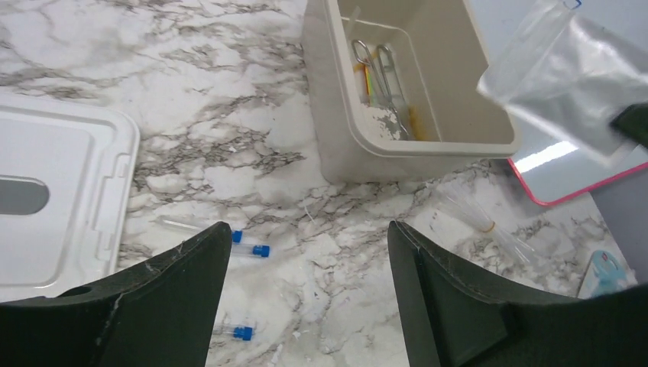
<question>How far am I from the white lid at (68,141), measured at the fingertips?
A: 102 cm
B: 56 cm
C: 17 cm
D: 31 cm</question>
<answer>D</answer>
